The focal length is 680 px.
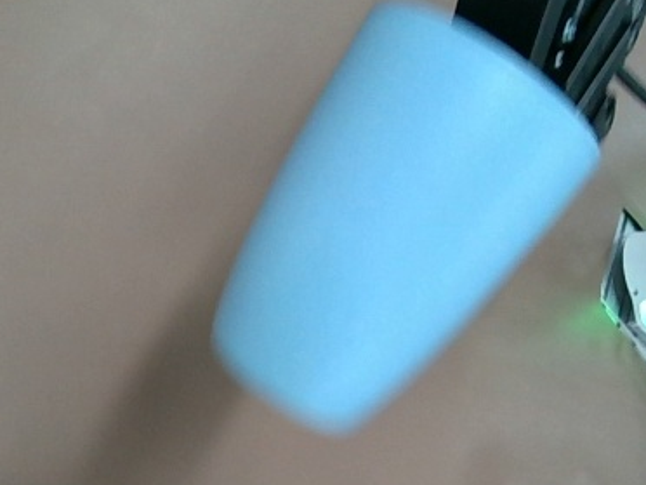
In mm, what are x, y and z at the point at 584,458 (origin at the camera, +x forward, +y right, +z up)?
(795, 311, -257)

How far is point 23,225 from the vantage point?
0.46 meters

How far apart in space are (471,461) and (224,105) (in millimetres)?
423

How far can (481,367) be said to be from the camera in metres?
0.73

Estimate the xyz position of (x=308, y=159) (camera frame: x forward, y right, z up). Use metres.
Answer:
(0.282, -0.006, 0.034)

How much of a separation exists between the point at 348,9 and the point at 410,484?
0.50 metres

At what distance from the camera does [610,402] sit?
86.6 cm

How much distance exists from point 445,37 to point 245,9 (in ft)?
1.49

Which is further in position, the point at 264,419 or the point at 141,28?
the point at 141,28

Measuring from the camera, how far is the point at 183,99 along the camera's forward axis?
0.58 m

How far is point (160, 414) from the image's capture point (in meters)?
0.48

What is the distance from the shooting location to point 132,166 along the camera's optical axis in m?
0.53

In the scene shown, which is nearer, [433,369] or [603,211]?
[433,369]

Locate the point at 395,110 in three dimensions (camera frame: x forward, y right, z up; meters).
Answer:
(0.258, 0.026, 0.048)

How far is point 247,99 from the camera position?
2.068 ft

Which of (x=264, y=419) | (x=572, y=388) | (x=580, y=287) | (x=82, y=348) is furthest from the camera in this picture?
(x=580, y=287)

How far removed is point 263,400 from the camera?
539 mm

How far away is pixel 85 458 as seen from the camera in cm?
43.6

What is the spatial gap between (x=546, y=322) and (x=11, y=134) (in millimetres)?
630

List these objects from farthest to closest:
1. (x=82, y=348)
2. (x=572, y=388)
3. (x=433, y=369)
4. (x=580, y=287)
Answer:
(x=580, y=287) → (x=572, y=388) → (x=433, y=369) → (x=82, y=348)

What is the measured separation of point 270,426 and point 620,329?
0.61 m

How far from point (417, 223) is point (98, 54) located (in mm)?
385

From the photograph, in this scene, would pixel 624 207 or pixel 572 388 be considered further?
pixel 624 207
